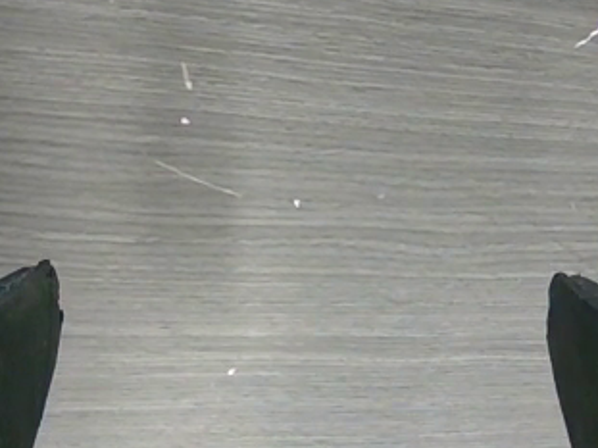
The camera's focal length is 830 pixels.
the point at <199, 237> camera distance: 33.3 cm.
the point at <160, 197> camera distance: 32.8 cm.
the point at <85, 106> camera distance: 31.9 cm.
